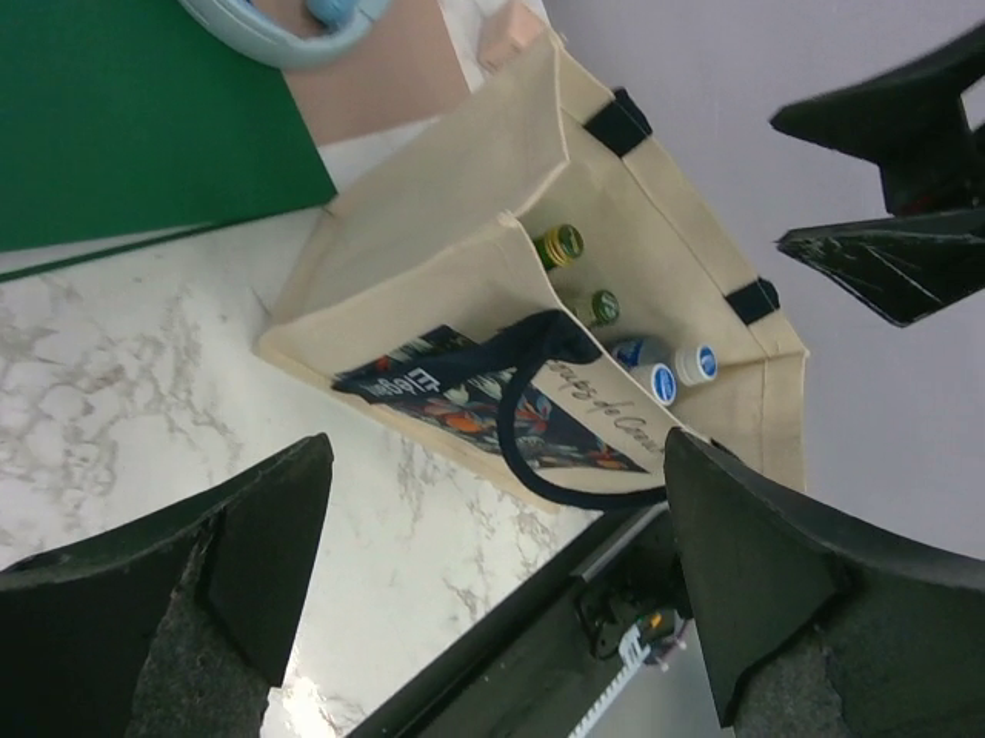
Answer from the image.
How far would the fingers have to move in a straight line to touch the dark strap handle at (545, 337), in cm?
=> 16
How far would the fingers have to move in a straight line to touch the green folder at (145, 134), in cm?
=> 36
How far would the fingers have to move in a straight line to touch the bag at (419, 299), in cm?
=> 21
